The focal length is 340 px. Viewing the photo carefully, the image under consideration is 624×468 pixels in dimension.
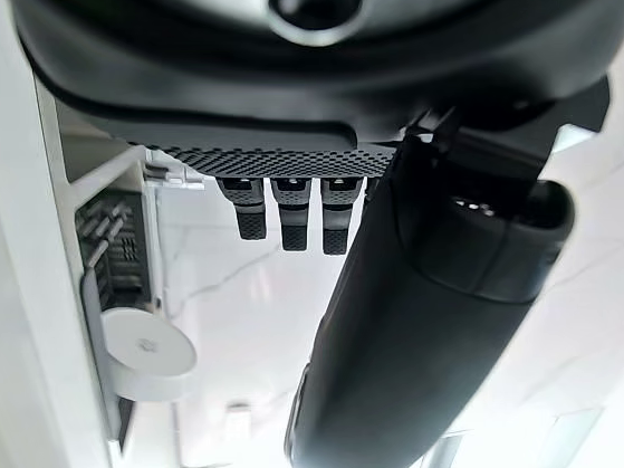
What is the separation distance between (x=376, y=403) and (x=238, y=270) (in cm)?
82.5

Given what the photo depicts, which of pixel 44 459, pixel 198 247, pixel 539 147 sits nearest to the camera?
pixel 539 147

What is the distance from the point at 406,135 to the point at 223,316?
910 mm

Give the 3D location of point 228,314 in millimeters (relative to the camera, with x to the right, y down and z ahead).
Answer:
(-224, 216, 905)

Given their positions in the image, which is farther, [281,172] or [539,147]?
[281,172]

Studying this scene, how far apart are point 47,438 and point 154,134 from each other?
322 mm

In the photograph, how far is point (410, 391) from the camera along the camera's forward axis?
67 millimetres

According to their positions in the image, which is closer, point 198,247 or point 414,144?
point 414,144

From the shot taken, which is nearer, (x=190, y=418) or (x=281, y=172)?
(x=281, y=172)

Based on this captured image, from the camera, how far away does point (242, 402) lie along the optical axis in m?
1.028

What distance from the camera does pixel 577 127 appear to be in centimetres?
5.5

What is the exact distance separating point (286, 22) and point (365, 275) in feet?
0.139

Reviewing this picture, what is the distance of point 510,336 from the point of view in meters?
0.060

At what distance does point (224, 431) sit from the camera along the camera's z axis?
1055 millimetres

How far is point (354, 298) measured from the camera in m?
0.066

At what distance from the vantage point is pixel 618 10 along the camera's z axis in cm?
4.3

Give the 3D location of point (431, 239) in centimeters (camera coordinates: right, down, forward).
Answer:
(1.9, 0.1, 5.4)

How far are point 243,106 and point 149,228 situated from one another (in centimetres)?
62.7

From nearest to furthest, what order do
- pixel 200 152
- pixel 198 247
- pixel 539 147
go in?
pixel 539 147 < pixel 200 152 < pixel 198 247

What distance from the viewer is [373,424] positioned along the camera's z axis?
0.073 metres

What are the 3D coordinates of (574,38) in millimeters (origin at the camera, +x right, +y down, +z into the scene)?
(34, -26, 44)

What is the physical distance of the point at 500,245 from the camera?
2.03 inches

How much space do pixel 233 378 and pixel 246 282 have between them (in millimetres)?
318
